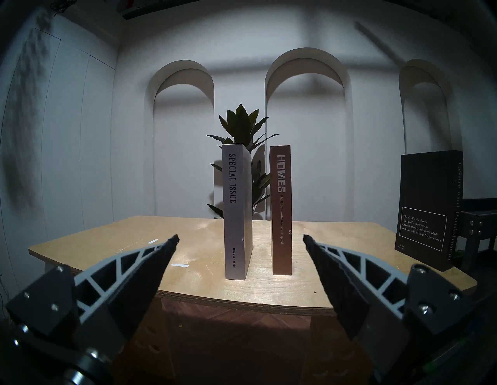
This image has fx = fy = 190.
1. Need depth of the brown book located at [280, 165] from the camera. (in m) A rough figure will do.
0.37 m
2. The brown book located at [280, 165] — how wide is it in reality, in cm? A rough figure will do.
4 cm
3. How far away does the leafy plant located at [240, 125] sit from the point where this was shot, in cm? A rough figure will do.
144 cm
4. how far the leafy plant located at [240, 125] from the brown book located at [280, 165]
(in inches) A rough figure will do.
46 in
